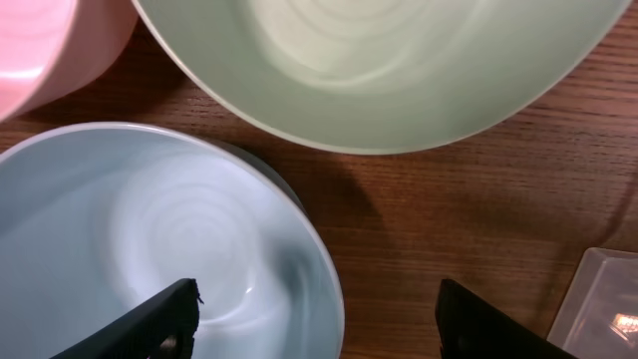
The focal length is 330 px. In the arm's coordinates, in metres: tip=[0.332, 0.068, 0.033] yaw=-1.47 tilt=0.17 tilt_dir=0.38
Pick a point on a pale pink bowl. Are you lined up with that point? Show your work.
Pale pink bowl: at (65, 36)
Spot straight below the gripper: (318, 274)
Gap right in the picture ≈ -0.059 m
Gap up in the picture ≈ 0.070 m
Picture right, in the arm's axes = (cos(yaw), sin(yaw)) = (cos(-1.47), sin(-1.47)) = (0.101, -0.995)
Picture up, in the arm's axes = (-sin(yaw), cos(yaw)) = (0.995, 0.101)
Move = gap right * picture right + gap up * picture up = -0.059 * (0.101, -0.995) + 0.070 * (0.995, 0.101) = (0.064, 0.066) m
New position = tip + move = (0.332, 0.068) + (0.064, 0.066) = (0.396, 0.134) m
Distance to move = sqrt(0.064^2 + 0.066^2) = 0.092 m
Lined up (within 0.02 m)? 0.092 >= 0.02, so no
